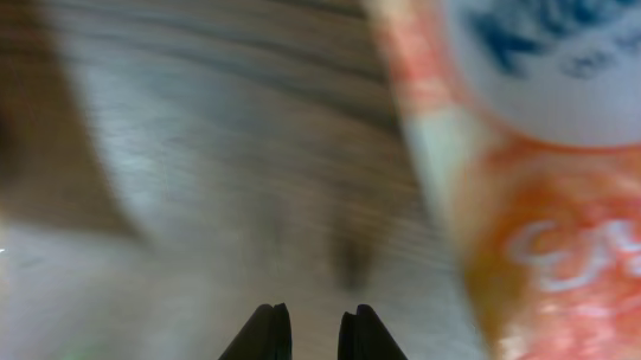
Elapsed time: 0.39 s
- distance camera the point at column 23, row 197
(in cm)
- 12.4 centimetres
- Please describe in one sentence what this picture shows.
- The picture is a blurry close view of a greyish-brown, wood-like surface, with part of a printed item on the right and two dark gripper tips at the bottom edge.
- Relative to the orange-and-white packet near column 561, row 177, how far back does the point at column 185, row 359 sit (cm)?
- 7.1 centimetres
- How far is the point at column 443, row 74 from where the picture was taken (cm)?
- 7.0 centimetres
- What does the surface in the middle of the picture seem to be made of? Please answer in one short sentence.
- It seems to be made of wood, or of a material with a wood-grain finish.
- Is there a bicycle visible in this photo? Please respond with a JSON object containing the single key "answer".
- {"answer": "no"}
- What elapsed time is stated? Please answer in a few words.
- 0.39 s
